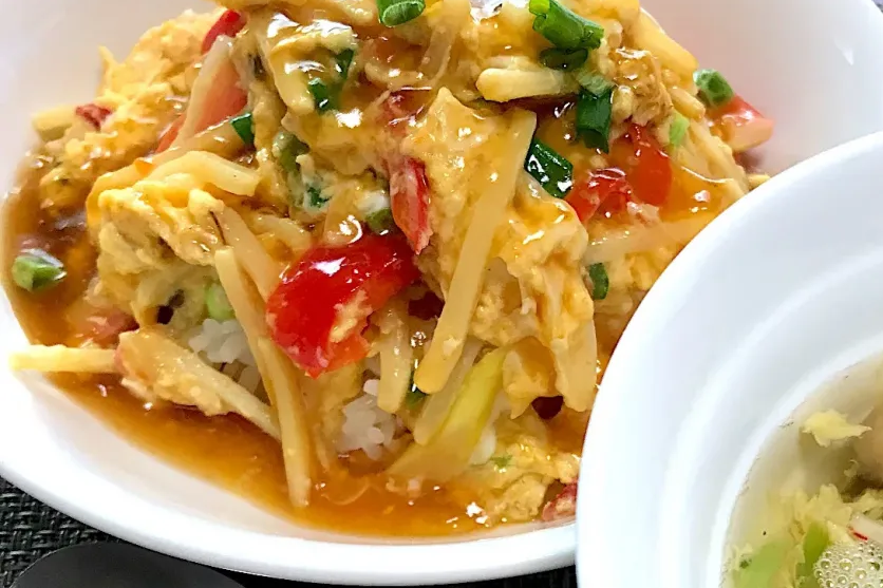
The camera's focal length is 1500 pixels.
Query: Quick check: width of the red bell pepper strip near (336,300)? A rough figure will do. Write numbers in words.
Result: Twenty-four millimetres
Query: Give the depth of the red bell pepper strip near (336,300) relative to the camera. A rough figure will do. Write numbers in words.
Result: Three hundred sixteen millimetres
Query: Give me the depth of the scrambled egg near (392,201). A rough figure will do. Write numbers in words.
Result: Three hundred fourteen millimetres
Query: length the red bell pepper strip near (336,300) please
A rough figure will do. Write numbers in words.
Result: Thirty-five millimetres
